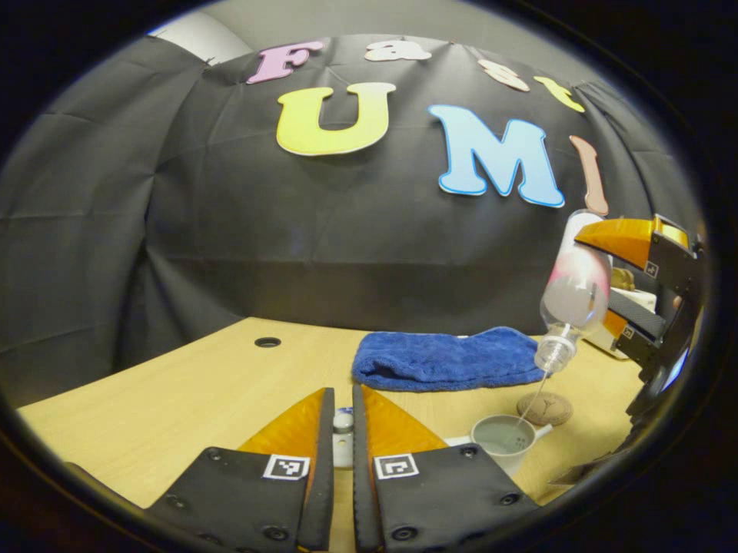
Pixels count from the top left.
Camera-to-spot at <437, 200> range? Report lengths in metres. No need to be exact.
0.55 m.
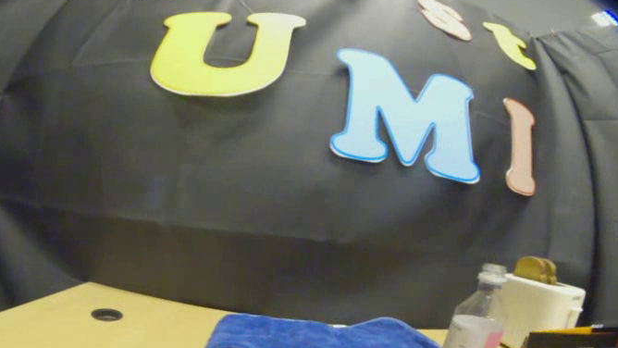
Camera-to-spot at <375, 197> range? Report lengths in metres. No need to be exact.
0.60 m.
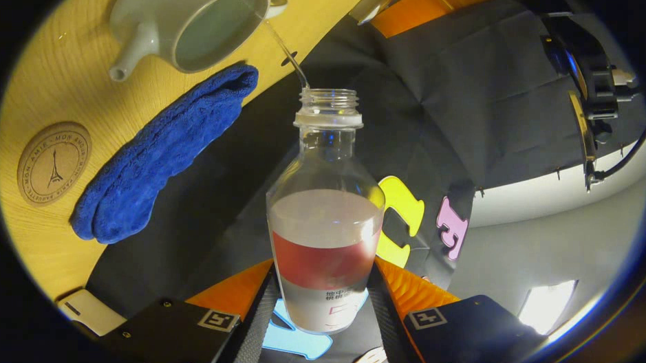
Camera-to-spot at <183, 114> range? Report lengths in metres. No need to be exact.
0.21 m.
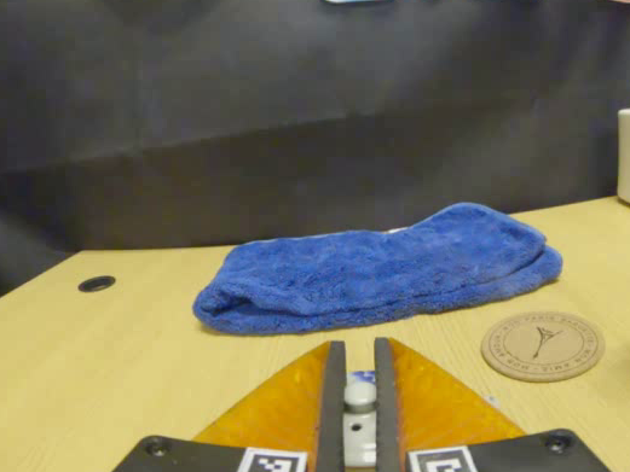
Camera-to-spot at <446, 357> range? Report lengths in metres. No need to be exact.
0.27 m.
